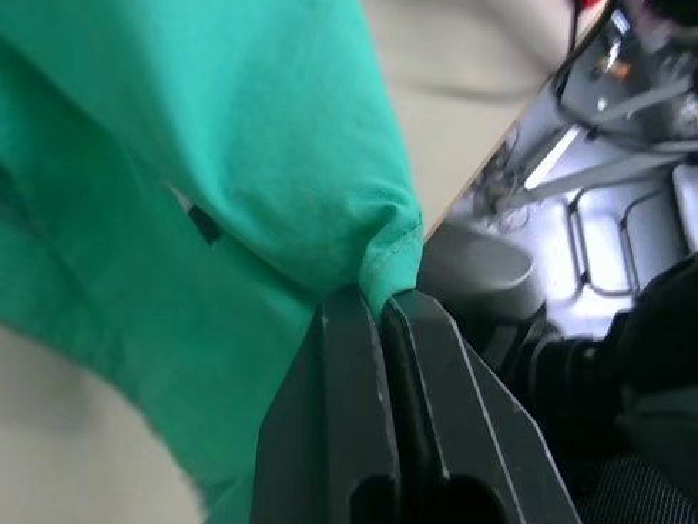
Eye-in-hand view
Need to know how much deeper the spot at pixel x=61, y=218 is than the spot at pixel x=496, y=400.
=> about 75 millimeters
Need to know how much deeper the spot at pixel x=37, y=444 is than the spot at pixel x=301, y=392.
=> about 70 millimeters
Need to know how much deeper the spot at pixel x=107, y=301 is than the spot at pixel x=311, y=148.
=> about 48 millimeters
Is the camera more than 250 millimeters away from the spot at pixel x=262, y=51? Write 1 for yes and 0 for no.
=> 0
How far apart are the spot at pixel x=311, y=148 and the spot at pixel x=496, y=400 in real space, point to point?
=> about 53 millimeters
